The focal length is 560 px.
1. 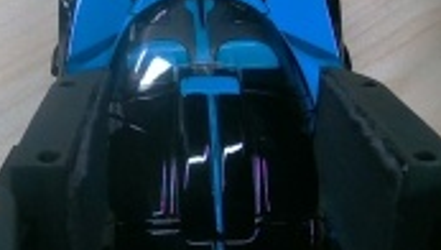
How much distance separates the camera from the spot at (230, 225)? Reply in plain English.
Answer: The spot at (230, 225) sits about 85 millimetres away.
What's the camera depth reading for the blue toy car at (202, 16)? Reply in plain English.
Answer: 113 millimetres, roughly.
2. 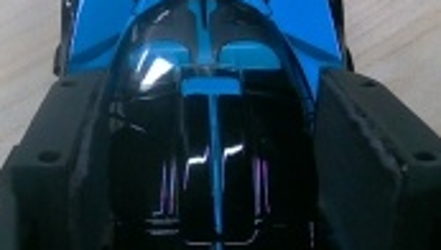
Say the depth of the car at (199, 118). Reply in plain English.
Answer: The depth is 89 millimetres.
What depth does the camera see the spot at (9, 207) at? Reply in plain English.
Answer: 66 millimetres.
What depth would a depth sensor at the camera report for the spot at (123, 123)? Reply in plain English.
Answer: The spot at (123, 123) sits about 93 millimetres away.
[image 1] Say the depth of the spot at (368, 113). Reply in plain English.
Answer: 82 millimetres or so.
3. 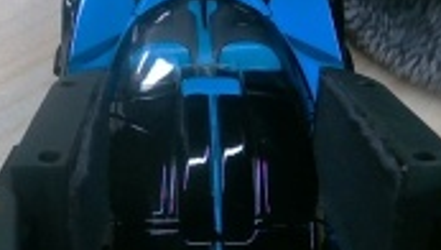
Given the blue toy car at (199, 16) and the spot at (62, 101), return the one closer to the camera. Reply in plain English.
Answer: The spot at (62, 101), by the look of it.
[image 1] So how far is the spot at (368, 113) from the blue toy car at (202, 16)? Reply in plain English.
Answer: About 45 millimetres, straight-line.
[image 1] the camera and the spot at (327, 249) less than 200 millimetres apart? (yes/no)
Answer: yes
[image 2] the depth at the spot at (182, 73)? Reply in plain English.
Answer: 97 millimetres or so.
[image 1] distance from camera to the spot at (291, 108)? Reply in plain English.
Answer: 98 millimetres, roughly.
